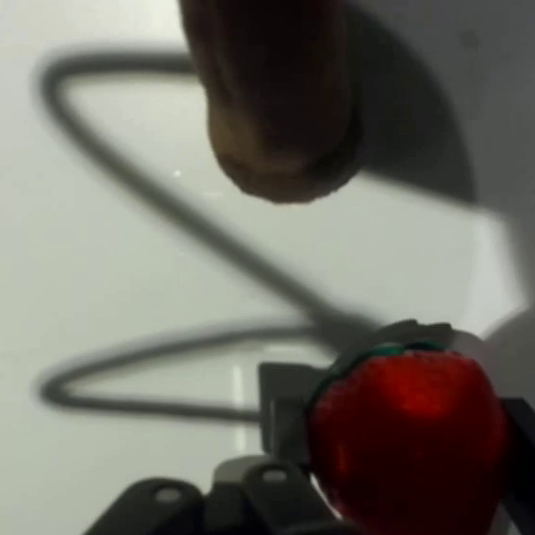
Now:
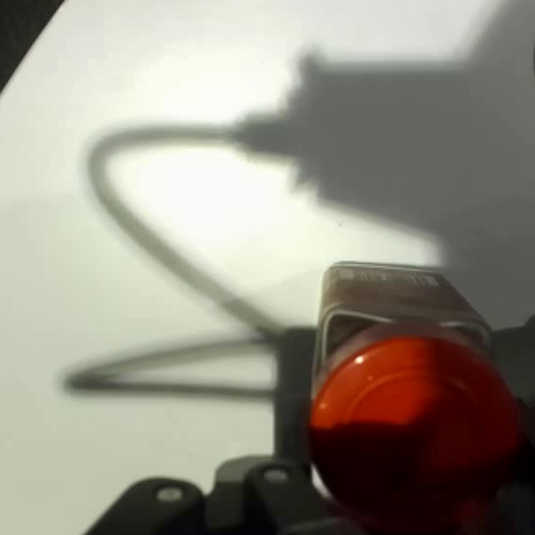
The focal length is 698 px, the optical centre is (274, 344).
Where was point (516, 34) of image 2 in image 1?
out of view
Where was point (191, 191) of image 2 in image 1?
out of view
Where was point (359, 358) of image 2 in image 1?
moved
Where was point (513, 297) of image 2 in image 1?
out of view
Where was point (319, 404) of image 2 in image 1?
moved
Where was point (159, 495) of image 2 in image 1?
on the gripper
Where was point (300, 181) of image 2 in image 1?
out of view
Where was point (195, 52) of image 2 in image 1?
out of view
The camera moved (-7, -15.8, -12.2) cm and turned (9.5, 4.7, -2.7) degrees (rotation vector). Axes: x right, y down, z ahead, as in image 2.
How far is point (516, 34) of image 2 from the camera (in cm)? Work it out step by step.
Same point in image 1: out of view, so can't triangulate
Depth ≈ 22.3 cm
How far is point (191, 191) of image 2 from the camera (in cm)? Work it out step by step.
Same point in image 1: out of view, so can't triangulate
Depth ≈ 24.4 cm
